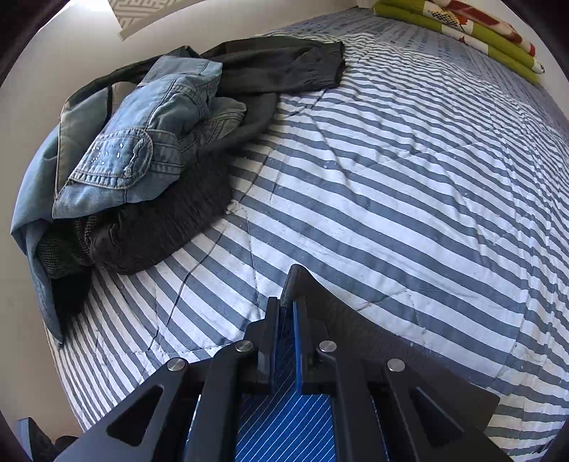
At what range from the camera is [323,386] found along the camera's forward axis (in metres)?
0.062

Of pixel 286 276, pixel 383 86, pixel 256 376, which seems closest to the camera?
pixel 256 376

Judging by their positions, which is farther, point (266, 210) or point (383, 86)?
point (383, 86)

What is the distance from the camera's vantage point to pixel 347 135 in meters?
0.196

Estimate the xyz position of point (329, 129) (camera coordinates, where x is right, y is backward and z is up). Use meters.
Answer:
(0.046, -0.205, 0.124)

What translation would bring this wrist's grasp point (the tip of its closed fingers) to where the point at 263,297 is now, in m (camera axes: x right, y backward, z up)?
(-0.017, -0.026, 0.000)

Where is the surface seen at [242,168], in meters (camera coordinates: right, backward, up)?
(-0.042, -0.201, 0.075)

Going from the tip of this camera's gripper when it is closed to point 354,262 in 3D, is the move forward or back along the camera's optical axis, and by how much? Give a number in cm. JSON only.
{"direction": "forward", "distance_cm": 2.2}

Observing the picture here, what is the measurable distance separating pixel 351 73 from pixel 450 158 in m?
0.208

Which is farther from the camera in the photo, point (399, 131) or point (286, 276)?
point (399, 131)

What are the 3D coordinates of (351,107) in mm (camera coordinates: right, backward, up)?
(78, -213, 164)

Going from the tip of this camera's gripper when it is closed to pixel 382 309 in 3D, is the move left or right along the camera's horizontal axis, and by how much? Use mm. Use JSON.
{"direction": "right", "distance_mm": 65}

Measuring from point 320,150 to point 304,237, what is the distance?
9.1 centimetres

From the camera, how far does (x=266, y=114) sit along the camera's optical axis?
21.6 cm

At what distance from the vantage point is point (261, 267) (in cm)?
16.4

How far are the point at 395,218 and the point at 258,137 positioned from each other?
0.161 meters

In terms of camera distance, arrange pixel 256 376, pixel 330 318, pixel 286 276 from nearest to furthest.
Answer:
1. pixel 256 376
2. pixel 330 318
3. pixel 286 276

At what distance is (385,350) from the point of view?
4.36 inches

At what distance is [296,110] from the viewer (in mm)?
228

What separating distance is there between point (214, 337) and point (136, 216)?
0.120 metres

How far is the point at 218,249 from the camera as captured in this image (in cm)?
17.8

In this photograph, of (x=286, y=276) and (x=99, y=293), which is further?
(x=99, y=293)

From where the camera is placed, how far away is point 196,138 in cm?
18.1

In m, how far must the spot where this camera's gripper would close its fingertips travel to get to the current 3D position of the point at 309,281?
0.022

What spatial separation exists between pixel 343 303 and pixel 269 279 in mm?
56

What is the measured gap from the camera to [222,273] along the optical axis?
16.9 centimetres

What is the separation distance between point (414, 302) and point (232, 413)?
0.134m
